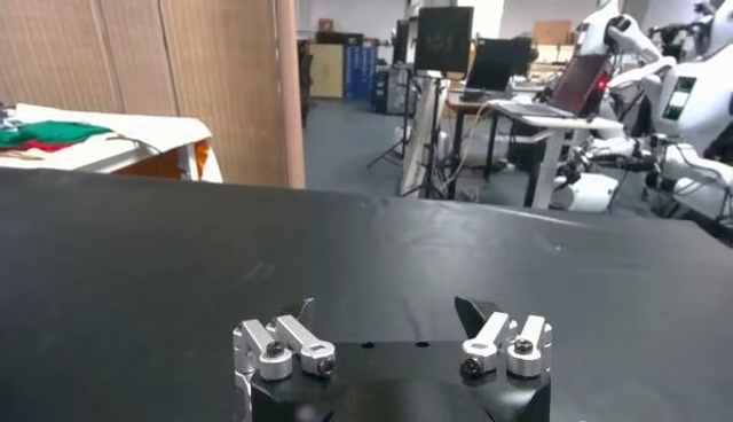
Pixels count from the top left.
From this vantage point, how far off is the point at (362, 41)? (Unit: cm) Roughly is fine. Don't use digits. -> Six hundred twenty-eight centimetres.
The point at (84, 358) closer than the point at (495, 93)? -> Yes.
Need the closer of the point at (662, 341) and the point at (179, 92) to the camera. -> The point at (662, 341).
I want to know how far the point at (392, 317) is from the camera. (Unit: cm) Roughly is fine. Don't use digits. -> Thirty-six centimetres.
